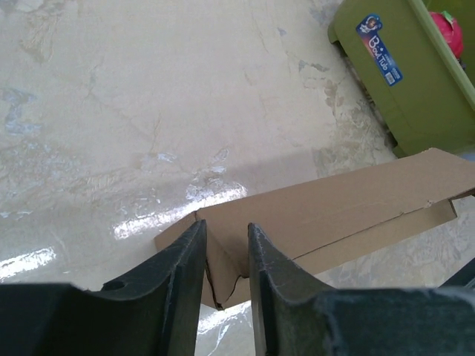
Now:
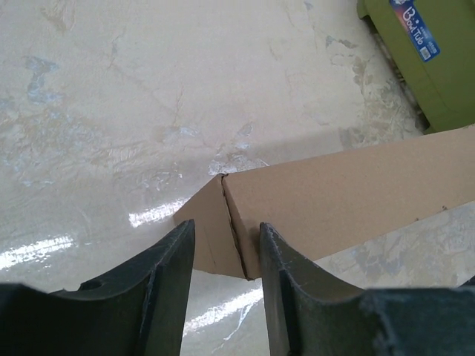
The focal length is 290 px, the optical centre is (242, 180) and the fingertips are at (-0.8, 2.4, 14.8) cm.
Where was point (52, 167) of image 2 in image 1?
[30, 197]
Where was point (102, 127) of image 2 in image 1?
[80, 156]
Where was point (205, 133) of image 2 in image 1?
[182, 158]
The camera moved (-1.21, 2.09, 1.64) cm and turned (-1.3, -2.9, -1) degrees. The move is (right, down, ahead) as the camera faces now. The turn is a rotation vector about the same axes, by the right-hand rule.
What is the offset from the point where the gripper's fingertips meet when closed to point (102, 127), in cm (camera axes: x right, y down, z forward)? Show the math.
Match in image 1: (80, 156)
Lens distortion: small
Without the rotation = (80, 156) rotated by (1.3, 2.9, 1) degrees = (99, 147)
Shift in y = 147 - 127 = 20 px
Pixels from centre = 147 - 180 = -33 px
Depth = (focal length * move down - pixels from centre * move ahead) / shift = (290 * 2.09 - (-33) * 1.64) / 20 = (606.1 - (-54.12)) / 20 = 660.22 / 20 = 33.0 cm
Right of the camera: about -16.1 cm
Down from the camera: about -6.1 cm
Offset = (right, down, depth) - fingertips = (-16.1, -6.1, 33.0) - (-0.8, 2.4, 14.8) = (-15.3, -8.5, 18.2) cm
Would the fingertips close on that exact spot? no
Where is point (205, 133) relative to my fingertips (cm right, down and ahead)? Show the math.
Match in image 1: (182, 158)
Lens distortion: small
Without the rotation = (182, 158) rotated by (1.3, 2.9, 1) degrees = (198, 151)
Shift in y = 151 - 133 = 18 px
Pixels from centre = 151 - 180 = -29 px
Depth = (focal length * move down - pixels from centre * move ahead) / shift = (290 * 2.09 - (-29) * 1.64) / 18 = (606.1 - (-47.56)) / 18 = 653.66 / 18 = 36.3 cm
Right of the camera = (x - centre x) * depth / focal length = (205 - 242) * 36.3 / 290 = -4.6 cm
Down from the camera = (y - centre y) * depth / focal length = (133 - 180) * 36.3 / 290 = -5.9 cm
Offset = (right, down, depth) - fingertips = (-4.6, -5.9, 36.3) - (-0.8, 2.4, 14.8) = (-3.8, -8.3, 21.5) cm
Would the fingertips close on that exact spot? no
